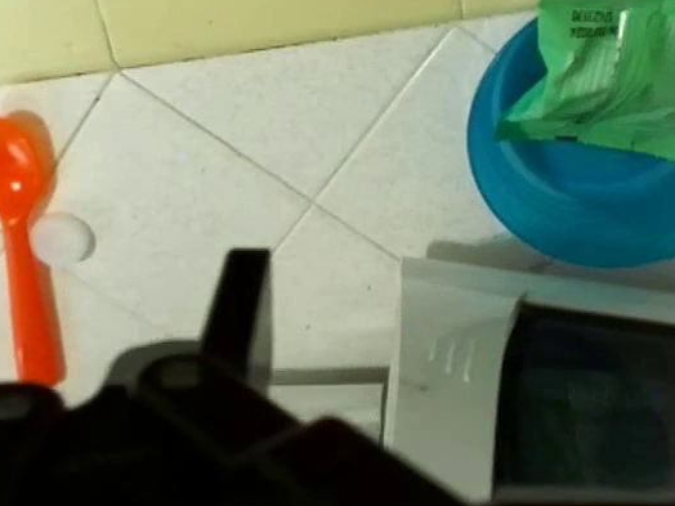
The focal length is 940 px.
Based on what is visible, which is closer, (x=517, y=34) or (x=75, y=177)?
(x=517, y=34)

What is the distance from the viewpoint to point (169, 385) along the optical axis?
114 millimetres

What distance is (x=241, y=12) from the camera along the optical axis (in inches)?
15.88

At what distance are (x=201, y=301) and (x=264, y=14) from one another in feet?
0.512

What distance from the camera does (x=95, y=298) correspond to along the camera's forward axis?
1.603ft

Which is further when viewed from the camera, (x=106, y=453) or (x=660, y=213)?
(x=660, y=213)

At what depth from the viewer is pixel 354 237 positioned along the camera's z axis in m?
0.458

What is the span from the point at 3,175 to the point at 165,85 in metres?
0.090

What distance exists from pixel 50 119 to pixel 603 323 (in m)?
0.282

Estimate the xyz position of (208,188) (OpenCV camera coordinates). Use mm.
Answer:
(-62, -31, 452)

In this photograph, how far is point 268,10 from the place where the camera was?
1.320 ft

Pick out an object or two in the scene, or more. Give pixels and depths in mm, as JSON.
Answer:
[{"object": "orange spoon", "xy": [22, 247], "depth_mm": 467}, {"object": "door", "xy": [455, 362], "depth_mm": 467}, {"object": "green packet", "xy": [633, 72], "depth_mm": 352}]

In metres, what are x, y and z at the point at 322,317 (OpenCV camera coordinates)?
(-0.008, 0.032, 0.482)

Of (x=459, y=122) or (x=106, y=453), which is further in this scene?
(x=459, y=122)

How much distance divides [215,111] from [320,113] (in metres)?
0.048

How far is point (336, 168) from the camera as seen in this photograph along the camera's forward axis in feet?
1.446

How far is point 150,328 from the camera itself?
0.496 meters

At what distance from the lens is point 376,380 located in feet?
1.635
